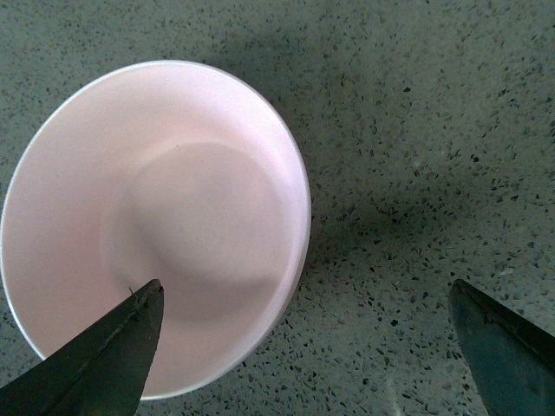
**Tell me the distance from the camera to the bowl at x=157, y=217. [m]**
Approx. 0.167 metres

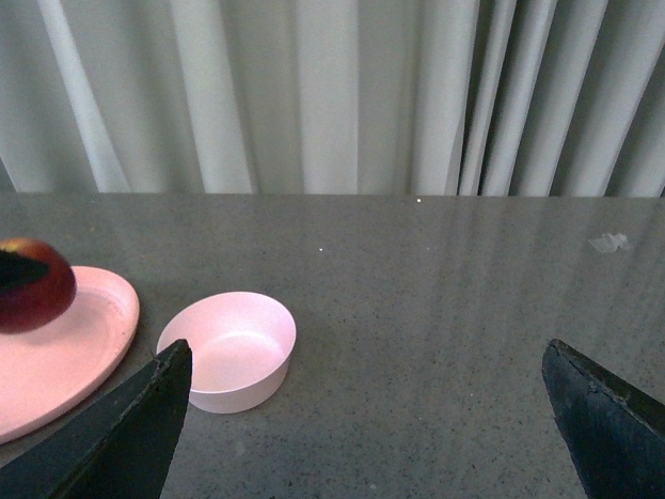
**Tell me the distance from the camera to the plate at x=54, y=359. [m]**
Approx. 0.408 metres

